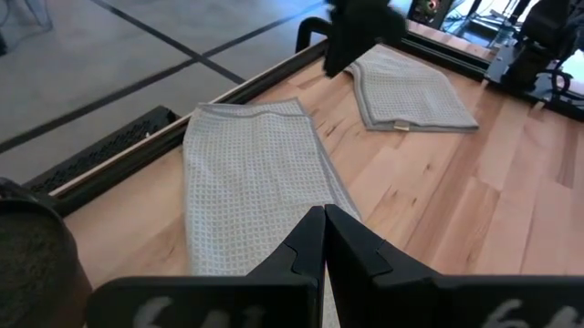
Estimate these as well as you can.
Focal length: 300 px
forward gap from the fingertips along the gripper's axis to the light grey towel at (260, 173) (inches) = 11.0
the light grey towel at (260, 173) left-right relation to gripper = left
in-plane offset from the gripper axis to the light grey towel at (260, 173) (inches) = left by 2.3 / down by 3.6
